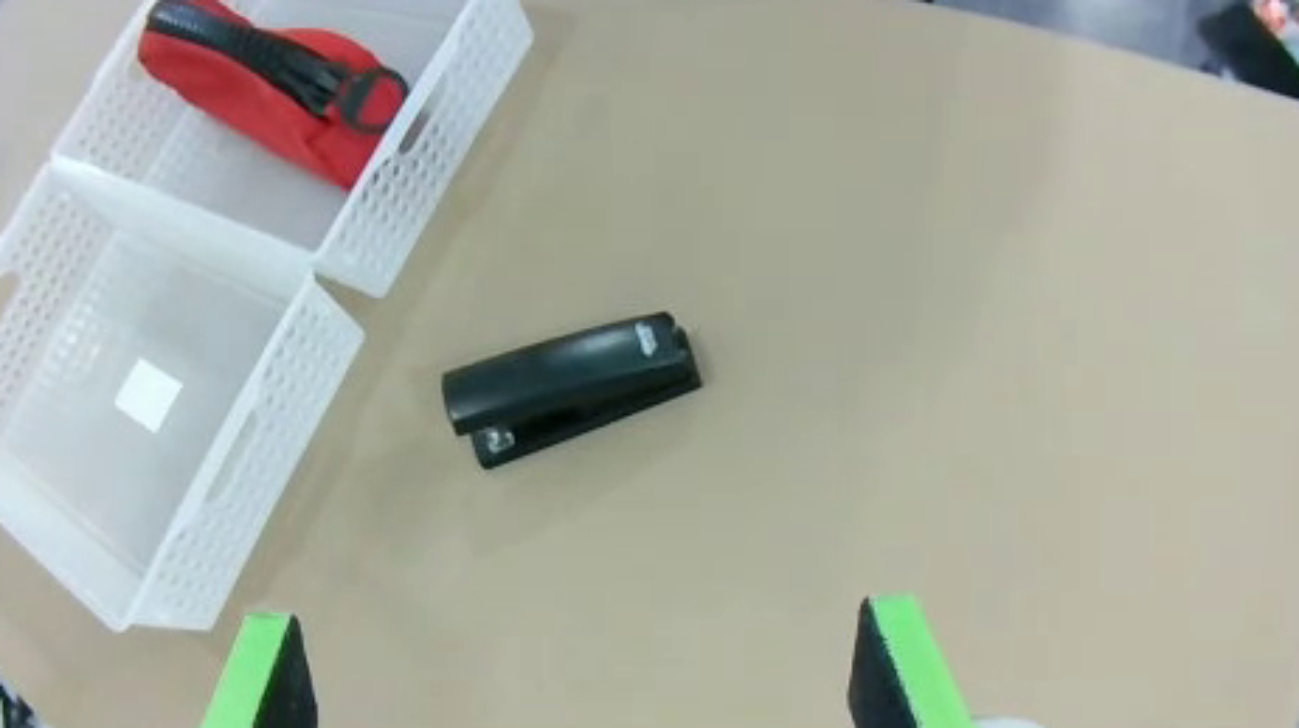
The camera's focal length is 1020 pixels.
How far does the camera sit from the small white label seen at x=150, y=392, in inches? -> Approximately 24.3 inches
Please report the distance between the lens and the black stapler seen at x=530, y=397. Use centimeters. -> Approximately 46.3 centimeters
